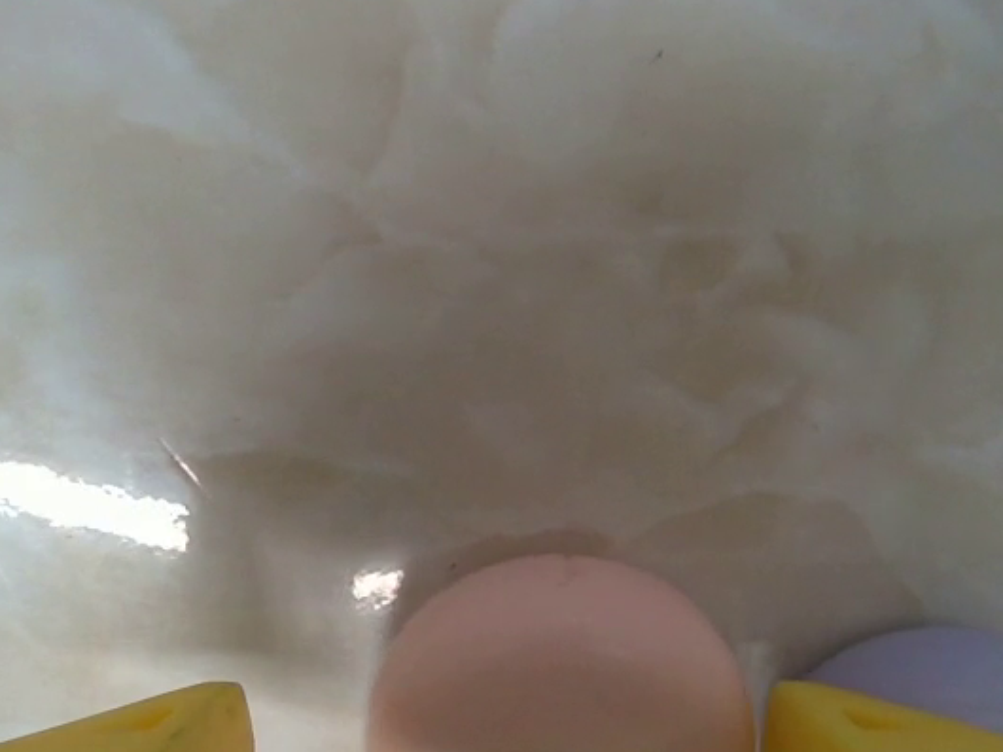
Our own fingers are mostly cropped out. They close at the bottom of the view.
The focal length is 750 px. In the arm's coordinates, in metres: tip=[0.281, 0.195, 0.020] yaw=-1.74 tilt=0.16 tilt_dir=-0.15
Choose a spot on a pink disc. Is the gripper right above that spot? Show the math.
Pink disc: at (561, 713)
Where the gripper would land: (508, 719)
Gap right in the picture ≈ 0.006 m
Gap up in the picture ≈ 0.004 m
Picture right, in the arm's axes = (cos(yaw), sin(yaw)) = (cos(-1.74), sin(-1.74)) = (-0.168, -0.986)
Picture up, in the arm's axes = (-sin(yaw), cos(yaw)) = (0.986, -0.168)
Move = gap right * picture right + gap up * picture up = 0.006 * (-0.168, -0.986) + 0.004 * (0.986, -0.168) = (0.003, -0.007) m
Goal = tip + move = (0.281, 0.195) + (0.003, -0.007) = (0.284, 0.188) m
Length of the move = sqrt(0.003^2 + (-0.007)^2) = 0.008 m
Lined up (within 0.02 m)? 0.008 < 0.02, so yes
